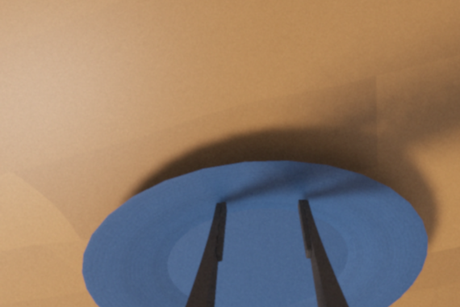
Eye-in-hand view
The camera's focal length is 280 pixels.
Q: How far apart are the fingertips and the plate located at (x=258, y=247) (m)?
A: 0.054 m
Q: In image terms, is pixel (x=365, y=258) left of the end effector? Answer yes or no.
A: no
Q: how far is pixel (x=450, y=73) off the gripper centerline, left or right (m)?
A: right: 0.088 m
Q: how far forward along the gripper's pointing direction is pixel (x=445, y=240) relative to the finger tips
(in m)
A: 0.020 m
Q: How far left or right should I steer the arm to line up with pixel (x=445, y=240) (m)?
A: right: 0.138 m
